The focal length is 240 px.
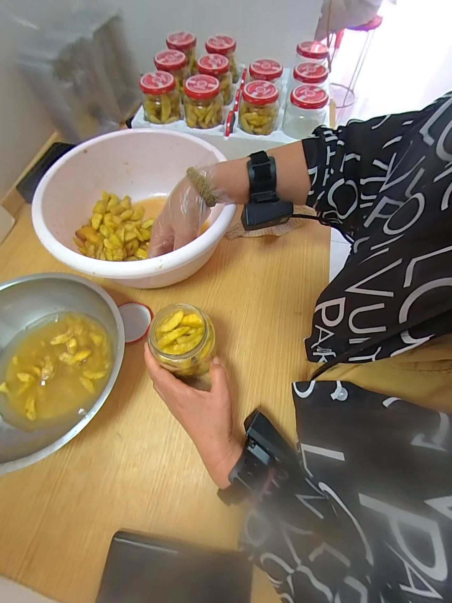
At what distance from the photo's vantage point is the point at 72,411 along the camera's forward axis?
338 millimetres

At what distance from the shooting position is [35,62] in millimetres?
436

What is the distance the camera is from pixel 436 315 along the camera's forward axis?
0.169 metres

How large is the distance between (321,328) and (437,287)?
0.105 metres

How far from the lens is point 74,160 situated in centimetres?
40.1

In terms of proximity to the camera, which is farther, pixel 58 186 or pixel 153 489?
pixel 58 186

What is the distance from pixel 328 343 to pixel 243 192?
0.227 m

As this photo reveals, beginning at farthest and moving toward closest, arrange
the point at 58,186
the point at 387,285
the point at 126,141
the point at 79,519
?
the point at 126,141 → the point at 58,186 → the point at 79,519 → the point at 387,285

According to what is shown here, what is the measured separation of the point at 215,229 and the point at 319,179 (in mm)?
148

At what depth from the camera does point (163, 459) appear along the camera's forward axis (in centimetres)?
32.5

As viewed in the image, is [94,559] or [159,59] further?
[159,59]

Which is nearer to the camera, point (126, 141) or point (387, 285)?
point (387, 285)

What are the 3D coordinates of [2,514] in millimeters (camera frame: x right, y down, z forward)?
(-280, 266, 302)

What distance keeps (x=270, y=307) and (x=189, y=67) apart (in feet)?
1.983

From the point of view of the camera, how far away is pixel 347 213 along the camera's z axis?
0.328 m

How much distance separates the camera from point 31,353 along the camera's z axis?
37.3 cm

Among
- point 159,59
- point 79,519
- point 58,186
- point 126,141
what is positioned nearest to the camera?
point 79,519

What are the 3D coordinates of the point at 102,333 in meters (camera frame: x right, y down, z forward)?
(-0.198, 0.052, 0.387)

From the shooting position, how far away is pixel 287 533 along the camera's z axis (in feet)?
0.807

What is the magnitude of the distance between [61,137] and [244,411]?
0.694m

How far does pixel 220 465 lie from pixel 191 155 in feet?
1.616

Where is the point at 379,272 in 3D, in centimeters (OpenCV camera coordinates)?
(14.1, -2.6, 22.2)

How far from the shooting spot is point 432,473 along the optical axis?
0.482 ft
